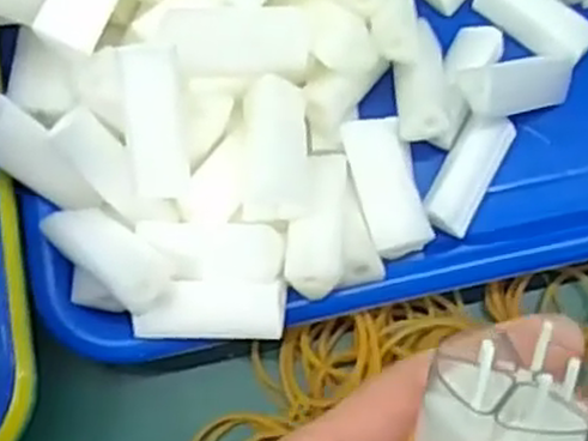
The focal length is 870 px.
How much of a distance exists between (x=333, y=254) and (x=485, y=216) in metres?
0.07

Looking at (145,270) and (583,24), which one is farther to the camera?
(583,24)

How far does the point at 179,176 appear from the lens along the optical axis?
267 mm

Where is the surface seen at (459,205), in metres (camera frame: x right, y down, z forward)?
(0.057, -0.005, 0.298)

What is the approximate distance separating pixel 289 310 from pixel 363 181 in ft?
0.16

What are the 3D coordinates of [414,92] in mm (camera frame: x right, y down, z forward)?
(41, -44, 293)

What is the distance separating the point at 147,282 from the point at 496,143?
131 mm

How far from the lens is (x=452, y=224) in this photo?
11.74 inches

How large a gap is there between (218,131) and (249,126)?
0.035 feet

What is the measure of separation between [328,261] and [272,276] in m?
0.02

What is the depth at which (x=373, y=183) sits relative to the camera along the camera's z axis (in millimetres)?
285

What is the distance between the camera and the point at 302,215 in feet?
0.89

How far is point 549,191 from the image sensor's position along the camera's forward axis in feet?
1.01

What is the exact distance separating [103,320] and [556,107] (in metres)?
0.18

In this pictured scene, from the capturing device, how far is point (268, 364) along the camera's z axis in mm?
302

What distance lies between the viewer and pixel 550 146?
0.31 metres

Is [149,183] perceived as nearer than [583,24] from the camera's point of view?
Yes

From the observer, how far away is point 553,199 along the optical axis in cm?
30.6

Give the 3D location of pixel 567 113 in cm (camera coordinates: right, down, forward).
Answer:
(10.1, -4.0, 31.4)

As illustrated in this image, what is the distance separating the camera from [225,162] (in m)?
0.28
